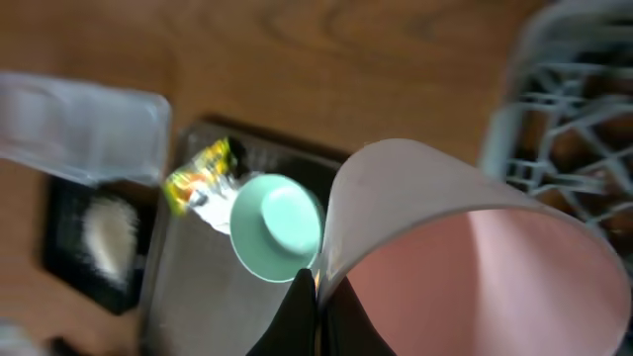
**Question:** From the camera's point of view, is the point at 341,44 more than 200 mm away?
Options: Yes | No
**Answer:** Yes

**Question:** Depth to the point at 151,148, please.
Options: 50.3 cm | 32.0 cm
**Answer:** 50.3 cm

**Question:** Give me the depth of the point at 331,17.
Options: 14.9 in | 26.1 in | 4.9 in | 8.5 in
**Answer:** 14.9 in

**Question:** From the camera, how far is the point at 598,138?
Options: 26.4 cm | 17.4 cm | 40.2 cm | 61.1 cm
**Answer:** 26.4 cm

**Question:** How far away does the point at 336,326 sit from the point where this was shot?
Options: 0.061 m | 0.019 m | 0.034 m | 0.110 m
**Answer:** 0.061 m

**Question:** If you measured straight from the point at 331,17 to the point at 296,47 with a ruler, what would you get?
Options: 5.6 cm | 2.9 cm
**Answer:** 5.6 cm

